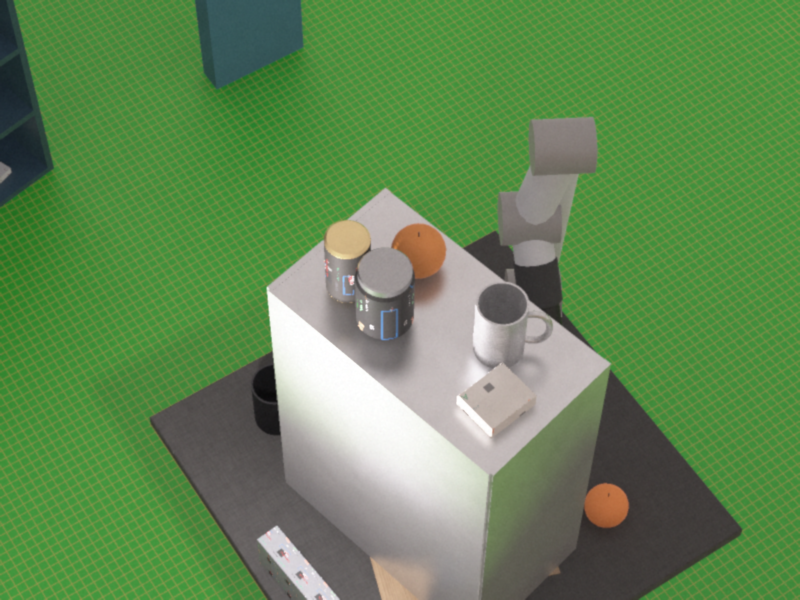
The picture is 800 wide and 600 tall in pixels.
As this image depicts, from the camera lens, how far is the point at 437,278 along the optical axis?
2798 mm

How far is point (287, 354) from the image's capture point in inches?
113.82

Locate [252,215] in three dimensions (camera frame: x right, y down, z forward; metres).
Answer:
(-0.356, -0.204, 4.635)

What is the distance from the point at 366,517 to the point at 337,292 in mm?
503

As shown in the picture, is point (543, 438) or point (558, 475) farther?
point (558, 475)

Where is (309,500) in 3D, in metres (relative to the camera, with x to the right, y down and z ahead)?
(-0.153, 0.340, 3.257)

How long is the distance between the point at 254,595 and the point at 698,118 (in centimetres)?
167.2

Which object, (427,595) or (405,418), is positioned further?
(427,595)

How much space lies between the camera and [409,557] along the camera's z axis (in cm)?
307.2

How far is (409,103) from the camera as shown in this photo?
4826 millimetres

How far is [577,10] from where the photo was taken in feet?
16.393

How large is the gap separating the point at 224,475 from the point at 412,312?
71.5 centimetres

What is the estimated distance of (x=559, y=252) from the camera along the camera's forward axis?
319.4 cm

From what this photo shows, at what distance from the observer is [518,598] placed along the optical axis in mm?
3138

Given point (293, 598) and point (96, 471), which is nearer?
point (293, 598)

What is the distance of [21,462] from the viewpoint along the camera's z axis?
4.266m

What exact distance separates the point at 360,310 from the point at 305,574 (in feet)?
1.941
